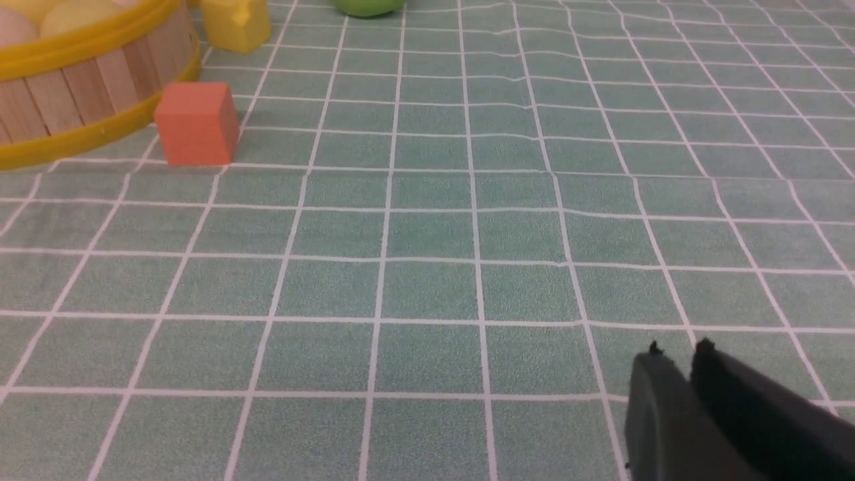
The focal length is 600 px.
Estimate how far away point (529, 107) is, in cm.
41.8
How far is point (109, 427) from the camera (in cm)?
22.9
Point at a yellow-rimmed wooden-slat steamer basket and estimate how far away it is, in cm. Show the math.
Location: (84, 77)
Edge pixels: (74, 30), (112, 141)
Size in pixels = sqrt((112 - 74)^2 + (141 - 30)^2) = 117 px
Physical size: about 6.5 cm
Depth = focal length * physical size / size in pixels = 600 * 6.5 / 117 = 33.3 cm
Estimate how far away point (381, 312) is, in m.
0.28
